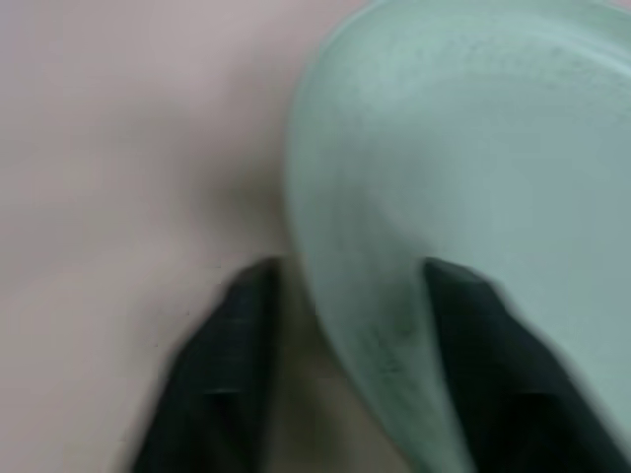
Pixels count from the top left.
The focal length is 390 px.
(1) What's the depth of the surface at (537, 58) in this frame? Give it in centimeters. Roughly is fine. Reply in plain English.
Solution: In camera coordinates, the surface at (537, 58) has a depth of 16 centimeters.
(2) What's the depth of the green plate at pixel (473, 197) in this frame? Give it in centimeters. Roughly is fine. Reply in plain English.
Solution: In camera coordinates, the green plate at pixel (473, 197) has a depth of 13 centimeters.
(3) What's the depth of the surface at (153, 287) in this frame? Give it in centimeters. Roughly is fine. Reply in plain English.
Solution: In camera coordinates, the surface at (153, 287) has a depth of 10 centimeters.
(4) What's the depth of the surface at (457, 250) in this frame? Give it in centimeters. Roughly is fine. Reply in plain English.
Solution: In camera coordinates, the surface at (457, 250) has a depth of 12 centimeters.
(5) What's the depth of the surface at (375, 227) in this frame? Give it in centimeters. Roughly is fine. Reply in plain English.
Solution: In camera coordinates, the surface at (375, 227) has a depth of 12 centimeters.
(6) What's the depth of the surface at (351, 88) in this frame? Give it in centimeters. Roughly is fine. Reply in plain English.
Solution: In camera coordinates, the surface at (351, 88) has a depth of 13 centimeters.
